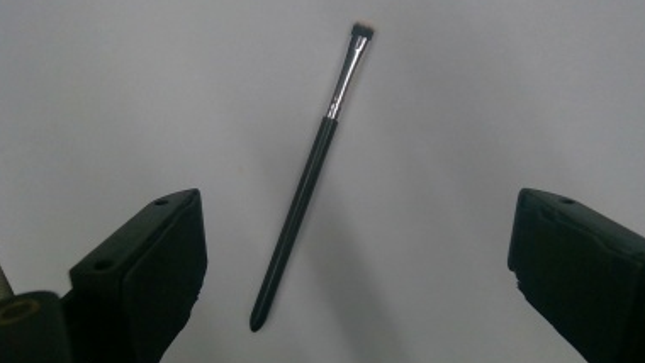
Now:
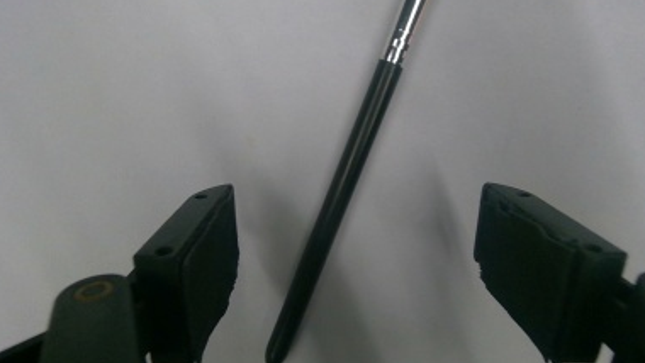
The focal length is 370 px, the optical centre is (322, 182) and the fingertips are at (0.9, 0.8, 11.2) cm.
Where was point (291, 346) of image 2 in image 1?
[270, 311]
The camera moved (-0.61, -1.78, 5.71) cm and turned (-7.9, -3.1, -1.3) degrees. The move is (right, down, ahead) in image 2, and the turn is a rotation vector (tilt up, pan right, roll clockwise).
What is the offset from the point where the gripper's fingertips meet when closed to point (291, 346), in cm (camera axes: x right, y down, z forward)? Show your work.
Match in image 1: (270, 311)
Lens distortion: small
Corrected for the turn = (270, 311) rotated by (7.9, 3.1, 1.3) degrees = (290, 255)
Shift in y = 255 - 346 = -91 px
Pixels from centre = 255 - 182 = 73 px
Depth = (focal length * move down - pixels from centre * move ahead) / shift = (370 * (-1.78) - 73 * 5.71) / (-91) = (-658.6 - 416.83) / (-91) = -1075.43 / (-91) = 11.8 cm
Right of the camera = (x - centre x) * depth / focal length = (291 - 322) * 11.8 / 370 = -1.0 cm
Down from the camera = (y - centre y) * depth / focal length = (346 - 182) * 11.8 / 370 = 5.2 cm
Offset = (right, down, depth) - fingertips = (-1.0, 5.2, 11.8) - (0.9, 0.8, 11.2) = (-1.9, 4.4, 0.6) cm
Is that point where the fingertips would close? no
